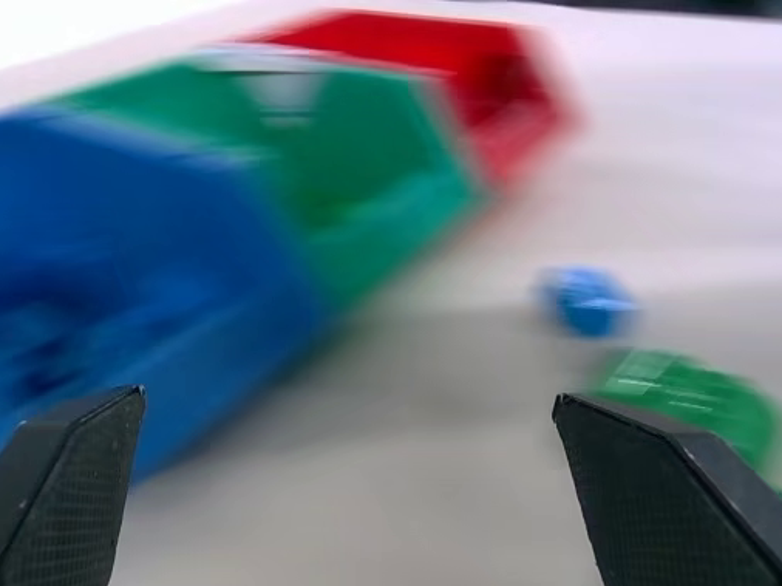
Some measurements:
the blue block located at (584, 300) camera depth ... 9.9 in.
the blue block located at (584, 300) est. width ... 1.5 in.
